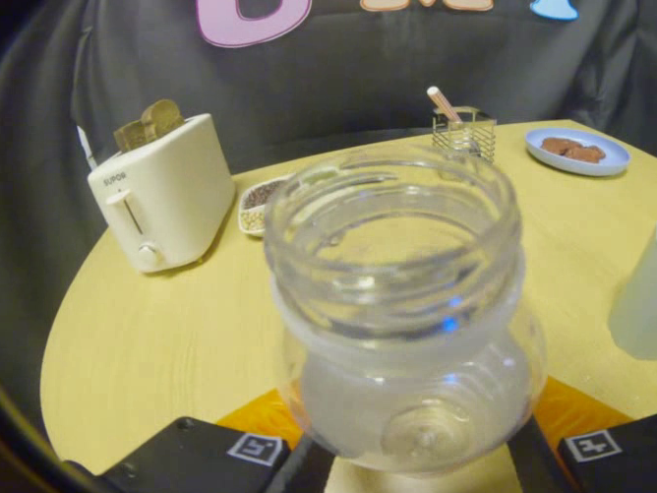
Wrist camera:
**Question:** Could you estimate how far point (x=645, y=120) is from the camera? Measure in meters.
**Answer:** 0.572 meters

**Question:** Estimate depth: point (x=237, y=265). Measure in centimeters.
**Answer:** 36.0 centimeters

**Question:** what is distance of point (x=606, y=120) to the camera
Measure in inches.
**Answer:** 25.1 inches

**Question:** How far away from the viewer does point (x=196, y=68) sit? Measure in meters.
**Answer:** 0.575 meters

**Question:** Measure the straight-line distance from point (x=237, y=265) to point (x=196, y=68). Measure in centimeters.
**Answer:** 55.7 centimeters

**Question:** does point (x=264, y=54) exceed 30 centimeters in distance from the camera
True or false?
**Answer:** True

